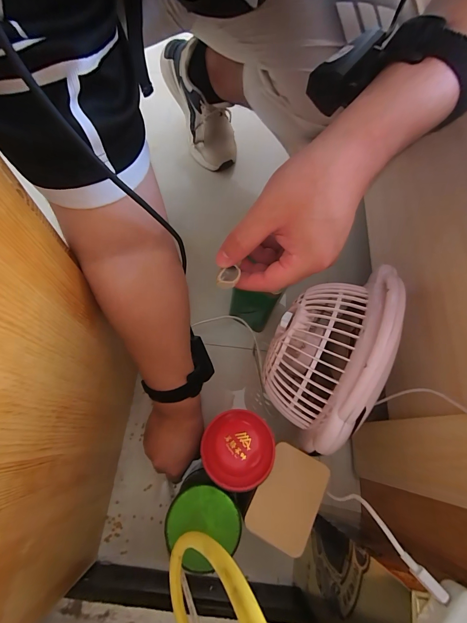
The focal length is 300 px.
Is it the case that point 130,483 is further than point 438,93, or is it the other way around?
point 130,483

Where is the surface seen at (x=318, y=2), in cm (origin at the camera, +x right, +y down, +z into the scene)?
(10.5, -38.7, 37.7)

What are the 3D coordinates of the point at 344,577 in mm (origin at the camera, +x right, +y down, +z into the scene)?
(109, 264, 294)

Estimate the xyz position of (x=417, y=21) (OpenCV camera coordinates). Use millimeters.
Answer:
(123, -194, 204)

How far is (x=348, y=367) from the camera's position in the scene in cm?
31.8

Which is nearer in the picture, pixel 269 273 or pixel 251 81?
pixel 269 273

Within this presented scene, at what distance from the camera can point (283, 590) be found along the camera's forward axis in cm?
42.4

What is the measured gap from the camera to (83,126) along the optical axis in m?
0.190

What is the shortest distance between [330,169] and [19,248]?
220 mm

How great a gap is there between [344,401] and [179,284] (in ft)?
0.702

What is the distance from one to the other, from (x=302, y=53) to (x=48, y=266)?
1.419ft

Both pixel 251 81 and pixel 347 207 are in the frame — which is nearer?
pixel 347 207

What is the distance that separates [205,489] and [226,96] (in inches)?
27.67

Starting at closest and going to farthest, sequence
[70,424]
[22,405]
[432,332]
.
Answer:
[22,405] < [70,424] < [432,332]

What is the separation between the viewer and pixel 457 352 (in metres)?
0.320

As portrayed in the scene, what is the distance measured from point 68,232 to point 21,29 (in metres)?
0.136

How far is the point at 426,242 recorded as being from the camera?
398 millimetres

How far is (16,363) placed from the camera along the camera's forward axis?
0.692 ft

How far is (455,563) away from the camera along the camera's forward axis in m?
0.284

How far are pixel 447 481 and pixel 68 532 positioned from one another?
403 mm

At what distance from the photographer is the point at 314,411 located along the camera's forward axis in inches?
13.79

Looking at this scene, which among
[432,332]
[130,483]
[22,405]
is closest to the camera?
[22,405]

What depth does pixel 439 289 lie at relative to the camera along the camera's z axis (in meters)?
0.357
